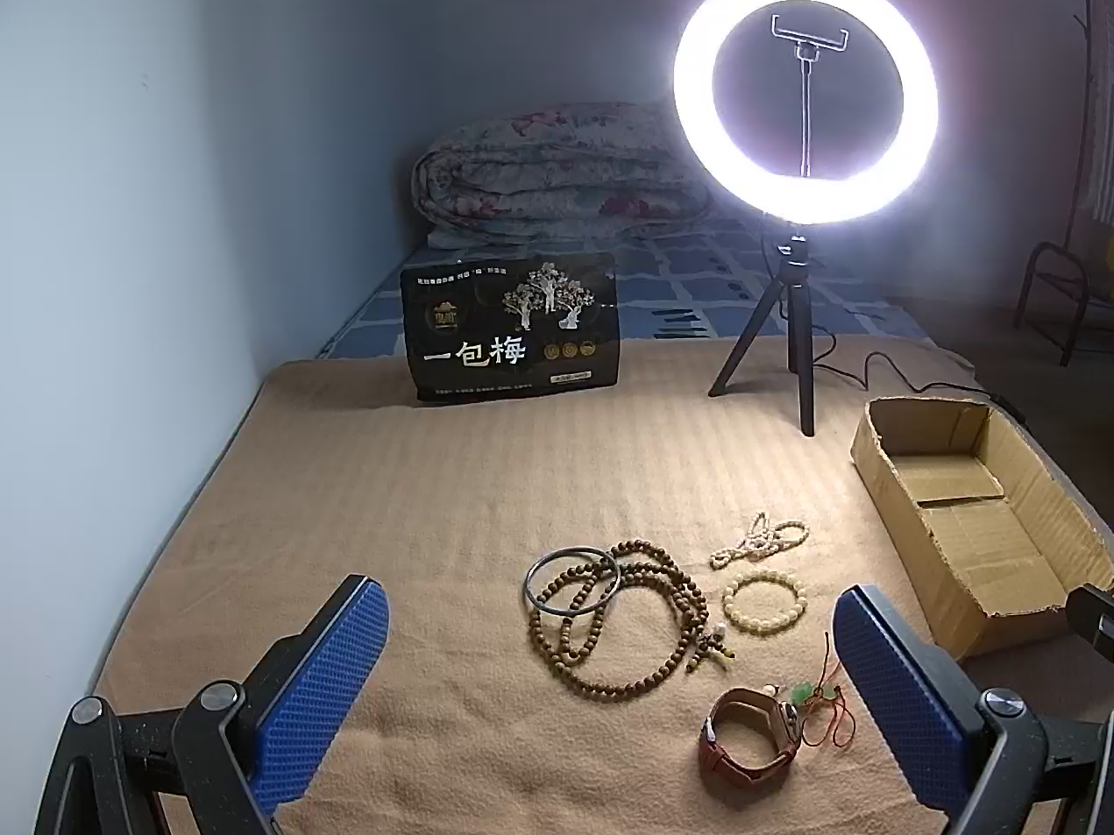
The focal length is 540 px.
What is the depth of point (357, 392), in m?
0.624
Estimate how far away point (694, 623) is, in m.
0.346
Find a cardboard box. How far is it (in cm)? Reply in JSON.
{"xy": [995, 543], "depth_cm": 38.8}
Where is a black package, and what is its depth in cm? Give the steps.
Pixel: (488, 326)
Edge pixels: (405, 333), (617, 315)
Span in pixels = √((617 − 405)² + (333 − 315)²) = 213 px
Physical span ≈ 23.7 cm
Distance = focal length × physical span / span in pixels = 540 × 23.7 / 213 = 60.1 cm
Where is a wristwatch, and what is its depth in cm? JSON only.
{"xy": [780, 713], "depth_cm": 28.1}
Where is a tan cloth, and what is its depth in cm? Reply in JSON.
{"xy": [478, 812], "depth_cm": 24.4}
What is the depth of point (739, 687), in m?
0.293
